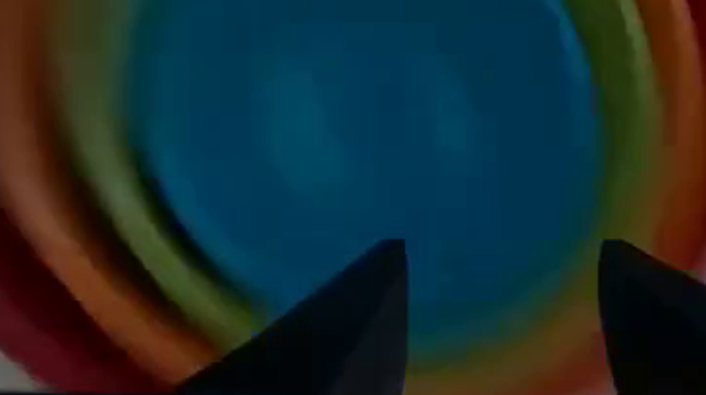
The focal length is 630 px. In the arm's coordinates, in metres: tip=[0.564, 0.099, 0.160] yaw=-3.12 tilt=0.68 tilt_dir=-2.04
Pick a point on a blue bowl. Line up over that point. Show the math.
Blue bowl: at (369, 97)
Spot straight below the gripper: (322, 287)
Offset right in the image ≈ 0.001 m
Offset up in the image ≈ 0.062 m
Image right, in the arm's axes = (cos(yaw), sin(yaw)) = (cos(-3.12), sin(-3.12)) = (-1.000, -0.022)
Image up, in the arm's axes = (-sin(yaw), cos(yaw)) = (0.022, -1.000)
Move = offset right × image right + offset up × image up = 0.001 × (-1.000, -0.022) + 0.062 × (0.022, -1.000) = (0.000, -0.062) m
New position = tip + move = (0.564, 0.099) + (0.000, -0.062) = (0.564, 0.037) m
Length of the move = √(0.000² + (-0.062)²) = 0.062 m
Lined up before moving (within 0.02 m)? 0.062 ≥ 0.02, so no
